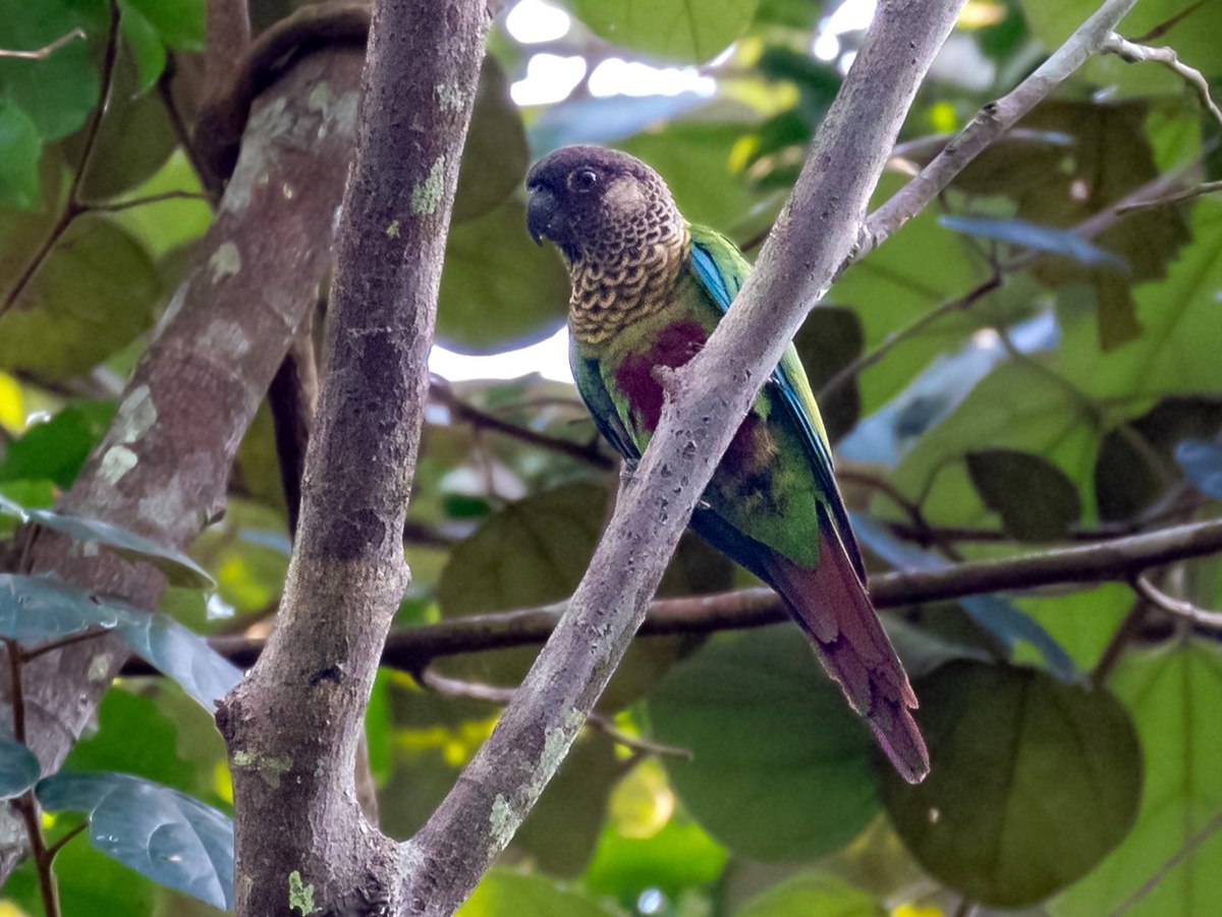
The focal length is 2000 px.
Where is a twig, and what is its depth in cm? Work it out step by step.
Position in the image: (507, 696)
Endpoints: (420, 673), (690, 757)
Apparent span = √((690 − 420)² + (757 − 673)²) = 283 px
Physical span ≈ 9.1 cm
Depth = focal length × physical span ÷ apparent span = 2000 × 9.1 ÷ 283 = 64.3 cm
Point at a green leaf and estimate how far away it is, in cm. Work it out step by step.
Position in the image: (1015, 781)
Endpoints: (908, 848), (1125, 715)
Apparent span = √((1125 − 908)² + (848 − 715)²) = 255 px
Physical span ≈ 8.2 cm
Depth = focal length × physical span ÷ apparent span = 2000 × 8.2 ÷ 255 = 64.3 cm
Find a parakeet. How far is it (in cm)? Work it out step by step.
Position in the image: (766, 453)
Endpoints: (556, 151), (928, 771)
Apparent span = √((928 − 556)² + (771 − 151)²) = 723 px
Physical span ≈ 21.8 cm
Depth = focal length × physical span ÷ apparent span = 2000 × 21.8 ÷ 723 = 60.3 cm
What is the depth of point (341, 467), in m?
0.419
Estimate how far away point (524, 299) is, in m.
0.737
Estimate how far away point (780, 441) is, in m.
0.583
